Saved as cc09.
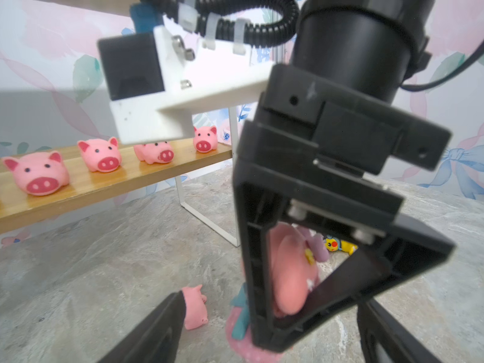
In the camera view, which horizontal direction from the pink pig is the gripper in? Right
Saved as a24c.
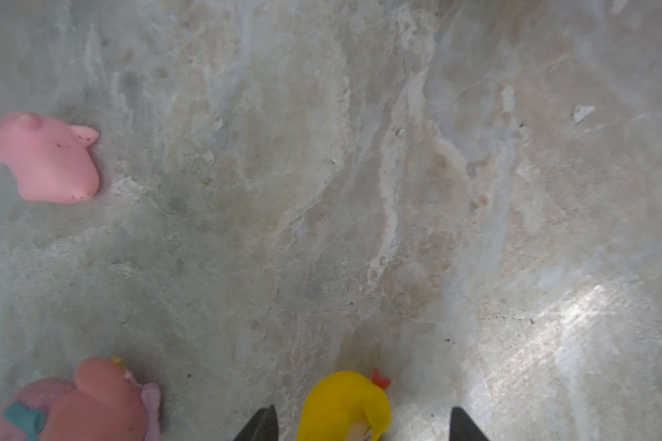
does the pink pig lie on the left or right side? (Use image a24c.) Left
